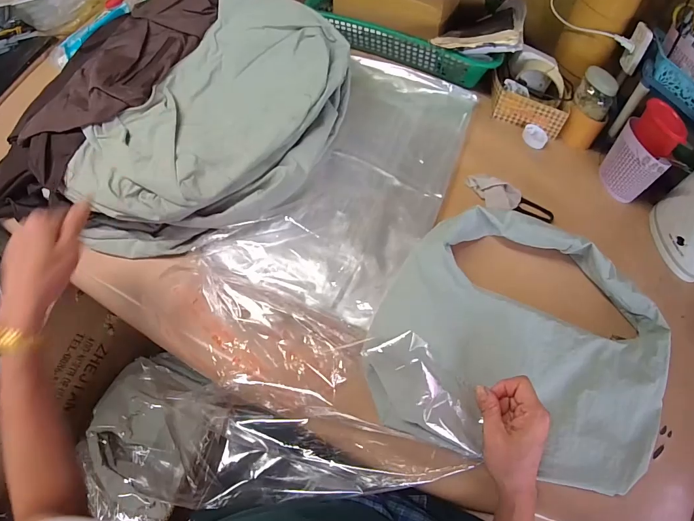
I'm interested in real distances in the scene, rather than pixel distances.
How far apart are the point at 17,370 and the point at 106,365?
68.3cm

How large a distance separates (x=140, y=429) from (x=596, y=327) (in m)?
0.933

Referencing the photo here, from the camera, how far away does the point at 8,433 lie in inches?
8.69

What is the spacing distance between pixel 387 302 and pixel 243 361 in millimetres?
162

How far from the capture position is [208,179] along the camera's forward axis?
0.408m

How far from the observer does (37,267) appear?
0.237m

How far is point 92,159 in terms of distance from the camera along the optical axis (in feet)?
1.323

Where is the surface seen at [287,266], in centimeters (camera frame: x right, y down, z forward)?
(-6.7, 0.7, 45.0)

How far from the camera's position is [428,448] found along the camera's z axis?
0.364m

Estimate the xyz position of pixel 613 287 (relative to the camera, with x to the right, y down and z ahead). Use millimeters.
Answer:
(339, 22, 429)

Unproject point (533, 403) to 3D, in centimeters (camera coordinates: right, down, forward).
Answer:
(18.2, 13.0, 33.7)

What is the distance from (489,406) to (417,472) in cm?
10.1

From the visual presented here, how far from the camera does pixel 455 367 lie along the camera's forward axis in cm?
39.5

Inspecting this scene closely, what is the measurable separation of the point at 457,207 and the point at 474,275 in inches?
3.53

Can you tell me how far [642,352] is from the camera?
0.393 meters

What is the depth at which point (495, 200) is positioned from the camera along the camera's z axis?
1.655 ft

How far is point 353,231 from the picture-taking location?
47.9 cm
